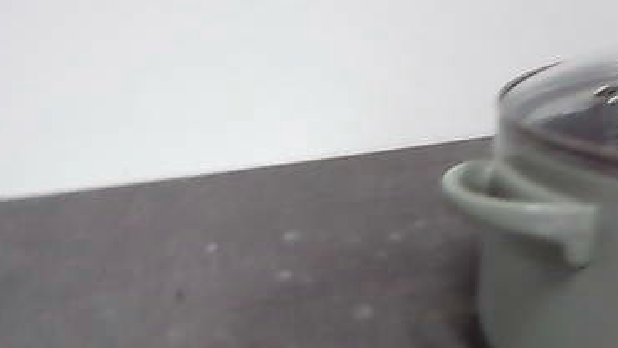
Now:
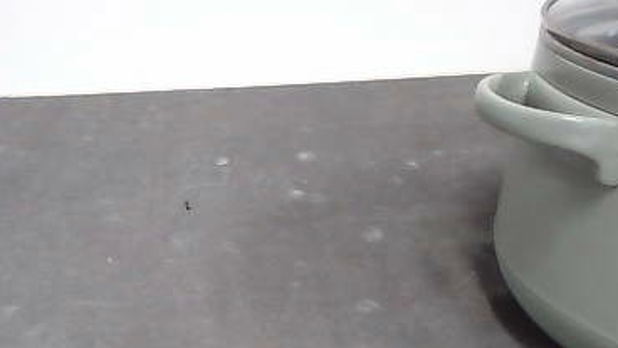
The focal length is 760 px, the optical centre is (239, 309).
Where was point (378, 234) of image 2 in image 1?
[368, 311]
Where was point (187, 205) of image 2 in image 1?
[179, 295]
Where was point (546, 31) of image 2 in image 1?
[505, 118]
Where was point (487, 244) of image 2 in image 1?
[474, 315]
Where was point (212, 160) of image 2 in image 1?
[202, 247]
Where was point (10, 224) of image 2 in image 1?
[9, 327]
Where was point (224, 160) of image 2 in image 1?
[213, 247]
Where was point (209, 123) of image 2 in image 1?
[196, 211]
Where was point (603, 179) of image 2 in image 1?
[571, 260]
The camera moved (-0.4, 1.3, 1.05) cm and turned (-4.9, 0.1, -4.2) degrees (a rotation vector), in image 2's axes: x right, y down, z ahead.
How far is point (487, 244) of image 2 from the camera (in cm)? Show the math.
Same point in image 1: (474, 315)
Lens distortion: small
With the camera's turn undone = (474, 315) rotated by (4.9, -0.1, 4.2) degrees = (474, 267)
Parallax in y = 267 − 244 = 23 px
Pixels from centre = 267 − 309 = -42 px
Depth = (focal length × move down − pixels from centre × move ahead) / parallax = (760 × 1.3 − (-42) × 1.05) / 23 = (988 − (-44.1)) / 23 = 1032.1 / 23 = 44.9 cm
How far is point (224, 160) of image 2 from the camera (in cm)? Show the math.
Same point in image 1: (213, 247)
Lens distortion: small
With the camera's turn undone = (213, 247) rotated by (4.9, -0.1, 4.2) degrees = (218, 179)
Parallax in y = 179 − 160 = 19 px
Pixels from centre = 179 − 309 = -130 px
Depth = (focal length × move down − pixels from centre × move ahead) / parallax = (760 × 1.3 − (-130) × 1.05) / 19 = (988 − (-136.5)) / 19 = 1124.5 / 19 = 59.2 cm
